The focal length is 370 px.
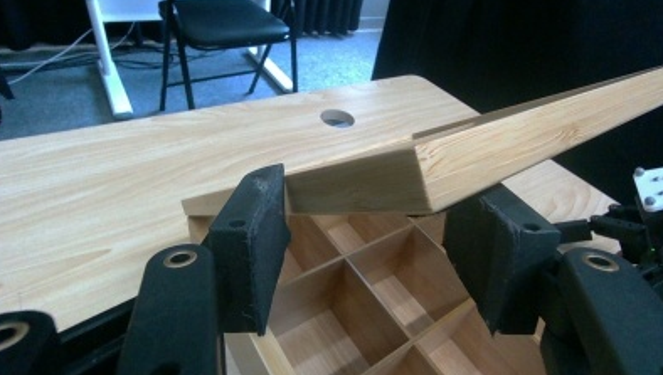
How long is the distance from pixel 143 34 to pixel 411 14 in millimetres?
1385

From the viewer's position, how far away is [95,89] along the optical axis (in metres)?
1.529

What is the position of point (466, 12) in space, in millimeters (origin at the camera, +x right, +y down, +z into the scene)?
(519, -672, 1380)

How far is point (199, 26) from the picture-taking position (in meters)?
1.131

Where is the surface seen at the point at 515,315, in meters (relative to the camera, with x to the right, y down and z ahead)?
(0.039, 0.027, 0.076)

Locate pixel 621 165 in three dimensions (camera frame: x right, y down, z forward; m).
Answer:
(0.794, -0.060, 0.987)

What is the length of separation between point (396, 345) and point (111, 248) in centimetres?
24.7

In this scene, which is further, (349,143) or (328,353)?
(349,143)

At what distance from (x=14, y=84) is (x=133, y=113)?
0.511 metres

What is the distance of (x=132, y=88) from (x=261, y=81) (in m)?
0.575

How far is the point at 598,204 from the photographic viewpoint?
0.477 metres

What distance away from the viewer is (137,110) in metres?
1.468

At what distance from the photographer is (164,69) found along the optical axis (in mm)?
1318

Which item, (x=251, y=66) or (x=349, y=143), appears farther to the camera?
(x=251, y=66)

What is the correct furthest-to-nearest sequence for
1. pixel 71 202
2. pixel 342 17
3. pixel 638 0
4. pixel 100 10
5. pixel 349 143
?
pixel 342 17 > pixel 100 10 > pixel 638 0 > pixel 349 143 > pixel 71 202

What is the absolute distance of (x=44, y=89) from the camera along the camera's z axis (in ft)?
4.825

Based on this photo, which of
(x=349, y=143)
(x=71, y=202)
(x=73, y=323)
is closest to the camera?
(x=73, y=323)

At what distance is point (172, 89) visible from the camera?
1.600m

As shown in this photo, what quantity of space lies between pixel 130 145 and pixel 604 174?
1184mm

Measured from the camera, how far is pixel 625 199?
99.9 centimetres

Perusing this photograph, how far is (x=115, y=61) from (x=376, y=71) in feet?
4.120

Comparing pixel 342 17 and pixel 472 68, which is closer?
pixel 472 68

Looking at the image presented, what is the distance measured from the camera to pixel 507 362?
0.842 feet
